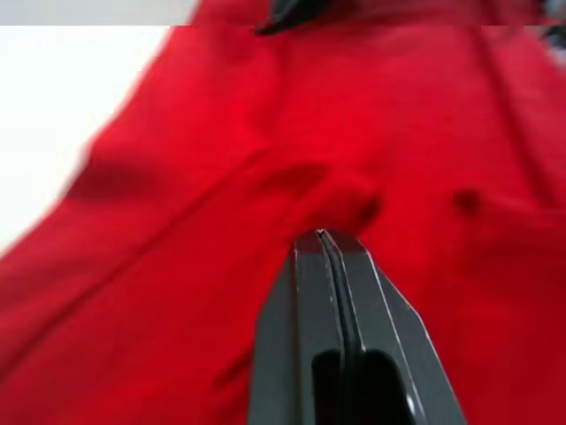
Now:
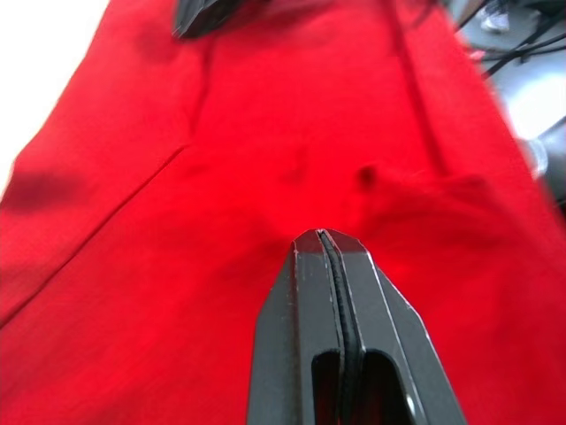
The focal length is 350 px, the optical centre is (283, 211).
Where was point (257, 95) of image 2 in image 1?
[338, 98]
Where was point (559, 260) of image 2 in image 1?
out of view
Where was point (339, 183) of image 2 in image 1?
[434, 197]
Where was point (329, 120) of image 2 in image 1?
[418, 130]
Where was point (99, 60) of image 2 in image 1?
[178, 53]
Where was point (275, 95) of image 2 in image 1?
[357, 99]
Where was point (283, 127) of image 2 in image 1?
[368, 133]
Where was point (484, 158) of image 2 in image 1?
out of view
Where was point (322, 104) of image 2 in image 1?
[409, 113]
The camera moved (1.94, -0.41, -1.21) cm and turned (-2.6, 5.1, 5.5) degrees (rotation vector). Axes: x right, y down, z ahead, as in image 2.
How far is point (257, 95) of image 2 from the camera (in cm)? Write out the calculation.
Match in image 1: (338, 98)
Lens distortion: small
Corrected for the turn = (338, 98) rotated by (2.6, -5.1, -5.5) degrees = (295, 78)
Shift in x = 295 − 257 = 38 px
Pixels from centre = 295 − 283 = 12 px
Depth = (focal length × move right − pixels from centre × move ahead) / shift = (350 × 1.94 − 12 × (-1.21)) / 38 = (679 − (-14.52)) / 38 = 693.52 / 38 = 18.3 cm
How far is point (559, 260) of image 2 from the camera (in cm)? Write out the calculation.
Match in image 1: out of view, so can't triangulate
Estimated depth ≈ 12.5 cm
